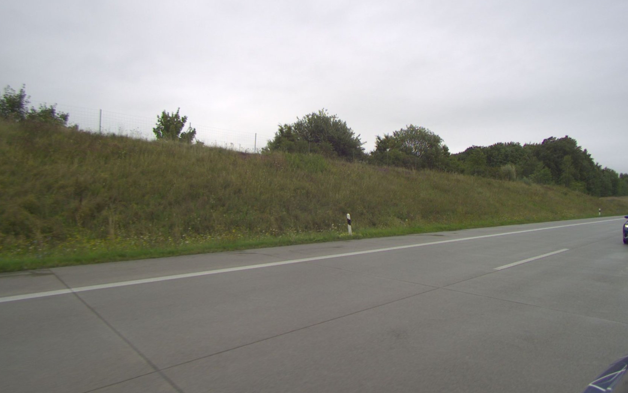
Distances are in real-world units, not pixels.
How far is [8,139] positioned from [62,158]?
2.56 m

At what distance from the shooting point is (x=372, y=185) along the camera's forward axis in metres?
28.6

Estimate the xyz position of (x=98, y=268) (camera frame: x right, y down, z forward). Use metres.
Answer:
(-4.73, 1.52, 8.03)

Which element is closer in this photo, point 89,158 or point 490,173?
point 89,158

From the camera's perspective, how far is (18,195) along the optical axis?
12563 millimetres

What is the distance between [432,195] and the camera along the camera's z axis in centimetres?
3293

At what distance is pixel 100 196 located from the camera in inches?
554

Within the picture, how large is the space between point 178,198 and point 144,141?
6883 millimetres

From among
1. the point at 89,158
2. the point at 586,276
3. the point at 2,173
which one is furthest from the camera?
the point at 89,158

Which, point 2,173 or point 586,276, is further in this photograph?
point 2,173

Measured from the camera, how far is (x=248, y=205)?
1813 centimetres

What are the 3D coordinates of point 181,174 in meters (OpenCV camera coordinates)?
(-6.80, -1.10, 18.91)

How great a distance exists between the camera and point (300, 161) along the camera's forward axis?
93.1 feet

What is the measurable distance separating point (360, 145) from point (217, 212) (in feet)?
86.3

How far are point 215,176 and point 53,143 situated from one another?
7510 millimetres

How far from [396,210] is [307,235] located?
1248cm

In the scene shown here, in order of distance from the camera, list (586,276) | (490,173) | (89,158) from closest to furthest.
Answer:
(586,276) < (89,158) < (490,173)

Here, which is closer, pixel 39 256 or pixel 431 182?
pixel 39 256

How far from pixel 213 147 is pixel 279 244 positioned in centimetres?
1387

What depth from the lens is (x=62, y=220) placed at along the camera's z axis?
12.5 meters

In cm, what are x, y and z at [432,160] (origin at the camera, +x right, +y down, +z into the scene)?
(1607, -476, 5127)

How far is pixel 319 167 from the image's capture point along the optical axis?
2851 cm

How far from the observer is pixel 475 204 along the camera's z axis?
35.3 m
